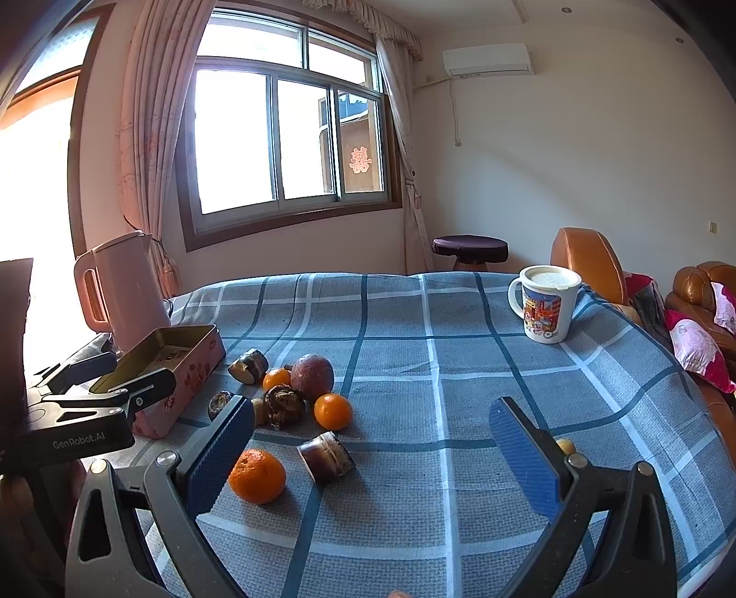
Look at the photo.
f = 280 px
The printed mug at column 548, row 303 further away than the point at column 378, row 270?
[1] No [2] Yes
[1]

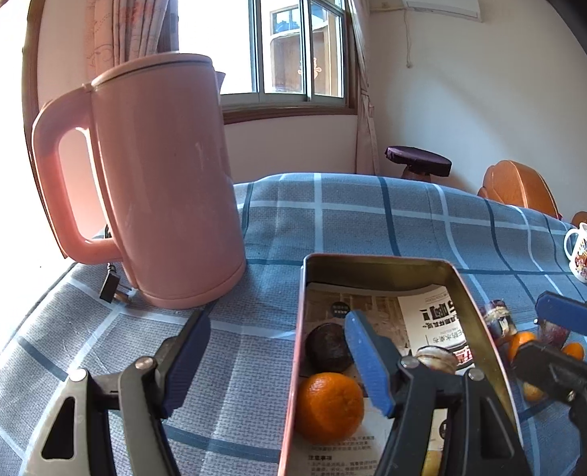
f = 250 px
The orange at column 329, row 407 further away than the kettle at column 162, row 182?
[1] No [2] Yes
[1]

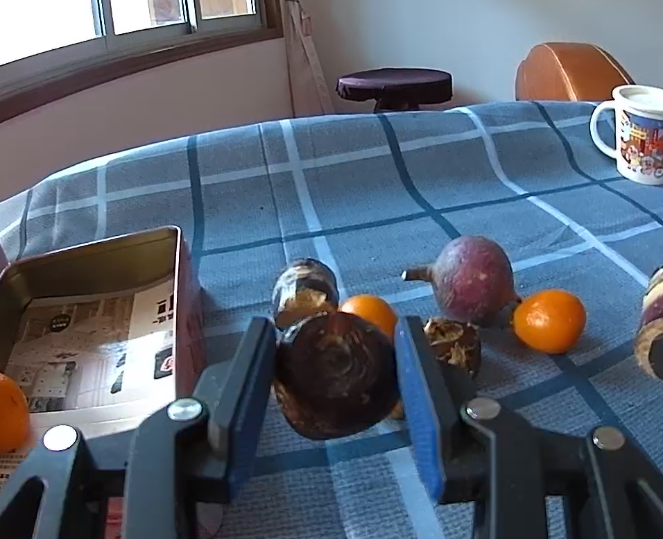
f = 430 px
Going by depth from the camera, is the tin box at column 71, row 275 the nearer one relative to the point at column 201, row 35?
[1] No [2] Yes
[2]

